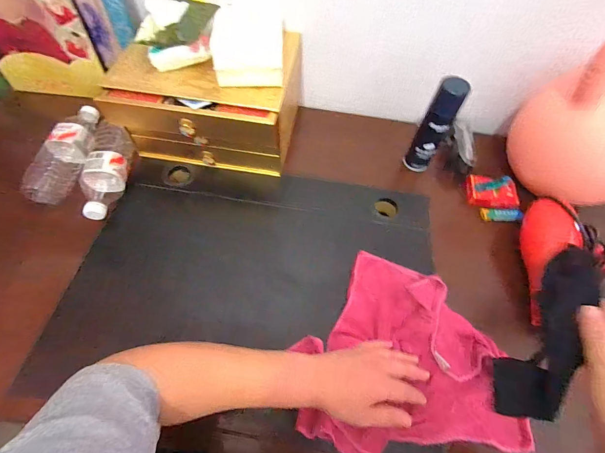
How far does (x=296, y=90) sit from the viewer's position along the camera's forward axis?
0.662 m

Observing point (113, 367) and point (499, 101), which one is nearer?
point (113, 367)

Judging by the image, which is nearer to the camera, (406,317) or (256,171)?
(406,317)

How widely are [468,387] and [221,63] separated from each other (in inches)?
23.55

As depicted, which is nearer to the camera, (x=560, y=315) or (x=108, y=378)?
(x=108, y=378)

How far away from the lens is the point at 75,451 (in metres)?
0.220

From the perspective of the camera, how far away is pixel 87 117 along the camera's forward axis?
0.649m

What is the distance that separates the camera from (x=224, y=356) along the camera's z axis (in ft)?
1.159

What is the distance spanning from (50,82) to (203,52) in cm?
50.2

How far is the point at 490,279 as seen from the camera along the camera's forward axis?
574 mm

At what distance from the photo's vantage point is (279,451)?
1.820 ft

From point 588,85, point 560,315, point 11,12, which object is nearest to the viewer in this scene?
point 560,315

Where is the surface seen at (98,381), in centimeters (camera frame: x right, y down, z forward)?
(-18.5, 14.0, 27.7)

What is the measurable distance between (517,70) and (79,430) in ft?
3.708

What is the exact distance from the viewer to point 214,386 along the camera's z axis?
33.2 centimetres

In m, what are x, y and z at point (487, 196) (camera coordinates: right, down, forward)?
(0.363, -0.059, 0.600)

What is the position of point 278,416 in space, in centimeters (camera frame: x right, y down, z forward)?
(-4.6, 36.0, 58.0)

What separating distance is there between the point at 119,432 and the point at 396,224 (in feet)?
1.665

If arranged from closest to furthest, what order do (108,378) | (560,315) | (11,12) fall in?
(108,378), (560,315), (11,12)

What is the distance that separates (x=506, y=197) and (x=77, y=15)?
3.012ft

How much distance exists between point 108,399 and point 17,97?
2.899 feet

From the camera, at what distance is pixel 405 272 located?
20.10 inches

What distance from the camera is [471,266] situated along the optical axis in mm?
604
